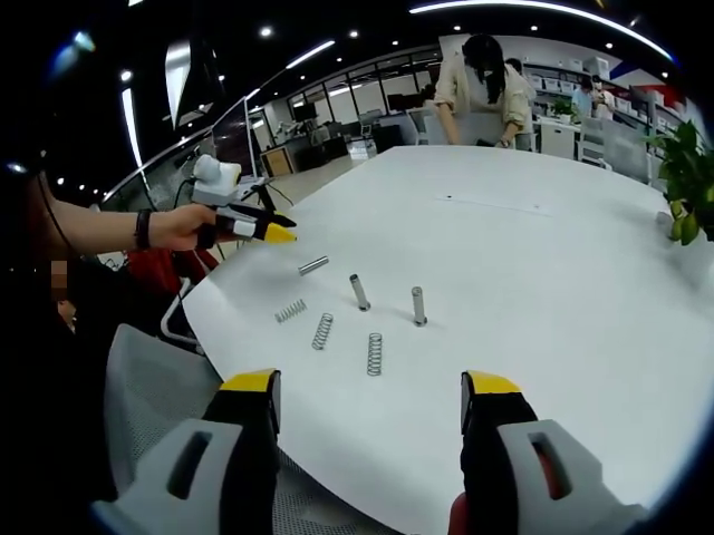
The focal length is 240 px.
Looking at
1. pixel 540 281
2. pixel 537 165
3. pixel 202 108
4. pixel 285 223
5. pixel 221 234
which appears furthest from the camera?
pixel 202 108

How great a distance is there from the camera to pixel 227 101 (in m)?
3.785

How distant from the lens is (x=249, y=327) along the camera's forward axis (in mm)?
357

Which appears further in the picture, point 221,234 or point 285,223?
point 285,223

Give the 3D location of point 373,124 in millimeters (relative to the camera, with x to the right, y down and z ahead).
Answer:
(153, -3297, 4498)

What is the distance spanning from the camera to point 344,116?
16.444ft

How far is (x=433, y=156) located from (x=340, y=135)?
4900mm

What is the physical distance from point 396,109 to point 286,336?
5553mm

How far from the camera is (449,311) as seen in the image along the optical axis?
0.290 m

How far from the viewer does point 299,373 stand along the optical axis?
27.0 cm

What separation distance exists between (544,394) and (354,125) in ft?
19.562

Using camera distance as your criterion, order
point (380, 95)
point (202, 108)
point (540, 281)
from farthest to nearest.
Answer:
point (380, 95), point (202, 108), point (540, 281)

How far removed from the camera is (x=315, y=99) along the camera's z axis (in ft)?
15.846

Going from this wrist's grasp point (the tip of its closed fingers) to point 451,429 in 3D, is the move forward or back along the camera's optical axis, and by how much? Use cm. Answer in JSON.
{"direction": "forward", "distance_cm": 5.4}

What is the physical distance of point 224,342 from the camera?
1.120ft

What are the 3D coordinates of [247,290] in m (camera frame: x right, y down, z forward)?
(-0.245, 0.036, 0.441)

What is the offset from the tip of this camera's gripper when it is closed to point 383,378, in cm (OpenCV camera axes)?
(1.5, 5.6, 11.8)

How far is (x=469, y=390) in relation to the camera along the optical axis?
84mm

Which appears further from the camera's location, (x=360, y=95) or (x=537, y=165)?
(x=360, y=95)

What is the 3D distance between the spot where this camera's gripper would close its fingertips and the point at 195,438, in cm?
9.9

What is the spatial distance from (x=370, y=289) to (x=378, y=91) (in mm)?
6254

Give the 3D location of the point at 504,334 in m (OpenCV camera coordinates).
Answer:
(0.165, 0.074, 0.240)

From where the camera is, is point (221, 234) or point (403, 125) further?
point (403, 125)

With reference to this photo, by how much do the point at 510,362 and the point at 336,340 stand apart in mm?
217

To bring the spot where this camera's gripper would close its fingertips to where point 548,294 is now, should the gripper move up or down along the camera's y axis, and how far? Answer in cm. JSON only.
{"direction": "up", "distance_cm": 3.1}

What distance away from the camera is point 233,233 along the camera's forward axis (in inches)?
12.47

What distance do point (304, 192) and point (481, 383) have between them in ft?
11.985
